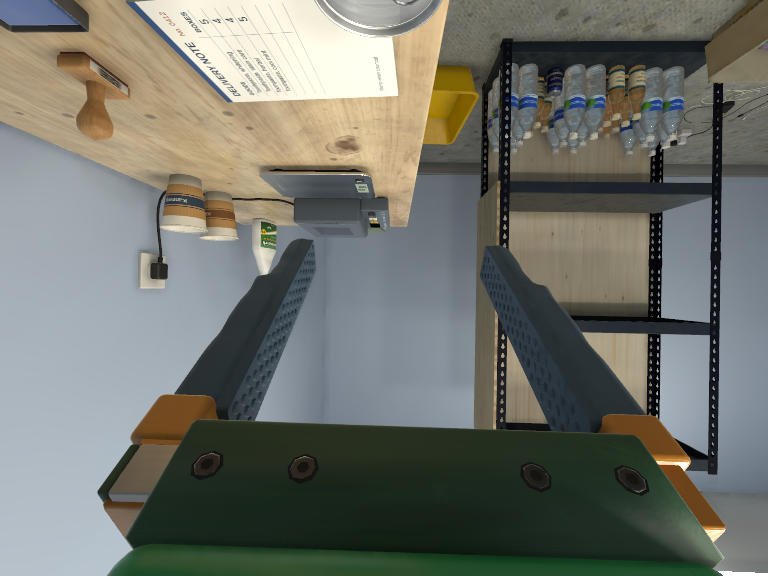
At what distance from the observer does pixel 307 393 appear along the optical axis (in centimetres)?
238.2

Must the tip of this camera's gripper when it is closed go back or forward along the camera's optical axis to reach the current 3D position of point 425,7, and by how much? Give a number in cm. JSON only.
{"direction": "back", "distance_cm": 1.8}

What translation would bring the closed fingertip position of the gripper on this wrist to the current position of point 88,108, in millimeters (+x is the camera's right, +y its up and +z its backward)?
(-319, 175, -196)

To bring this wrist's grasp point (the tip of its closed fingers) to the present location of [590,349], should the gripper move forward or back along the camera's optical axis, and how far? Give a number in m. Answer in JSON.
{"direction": "back", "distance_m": 0.069}

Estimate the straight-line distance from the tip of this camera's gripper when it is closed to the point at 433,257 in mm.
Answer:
2798

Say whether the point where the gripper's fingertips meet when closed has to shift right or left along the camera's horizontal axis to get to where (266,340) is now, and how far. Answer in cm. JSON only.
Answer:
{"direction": "left", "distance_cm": 4.2}

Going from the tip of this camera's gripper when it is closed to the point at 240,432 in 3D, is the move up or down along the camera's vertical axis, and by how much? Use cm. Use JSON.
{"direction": "down", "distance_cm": 4.0}

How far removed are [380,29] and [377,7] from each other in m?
0.013

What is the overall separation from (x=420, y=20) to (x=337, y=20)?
1.46 inches

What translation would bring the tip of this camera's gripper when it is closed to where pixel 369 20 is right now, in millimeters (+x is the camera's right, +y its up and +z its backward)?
(-14, 107, 11)

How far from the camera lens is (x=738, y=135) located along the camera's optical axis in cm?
232.2

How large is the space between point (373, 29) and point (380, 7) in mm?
13

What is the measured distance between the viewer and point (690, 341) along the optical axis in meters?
2.852

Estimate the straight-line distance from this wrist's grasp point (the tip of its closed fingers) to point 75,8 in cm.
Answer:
35.9

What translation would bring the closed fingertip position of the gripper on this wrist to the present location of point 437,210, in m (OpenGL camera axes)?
(0.447, 0.644, -2.757)

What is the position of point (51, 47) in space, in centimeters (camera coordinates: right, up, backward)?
(-33.0, 23.9, -34.2)

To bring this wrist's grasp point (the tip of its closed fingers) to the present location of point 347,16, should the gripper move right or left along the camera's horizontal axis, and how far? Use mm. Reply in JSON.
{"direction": "left", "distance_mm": 24}

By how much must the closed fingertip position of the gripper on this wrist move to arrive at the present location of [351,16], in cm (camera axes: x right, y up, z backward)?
(-2.2, 10.7, 1.3)

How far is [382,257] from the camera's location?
2.938 metres

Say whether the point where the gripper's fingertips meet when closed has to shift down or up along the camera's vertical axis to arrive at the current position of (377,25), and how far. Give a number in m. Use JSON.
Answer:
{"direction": "up", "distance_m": 0.107}
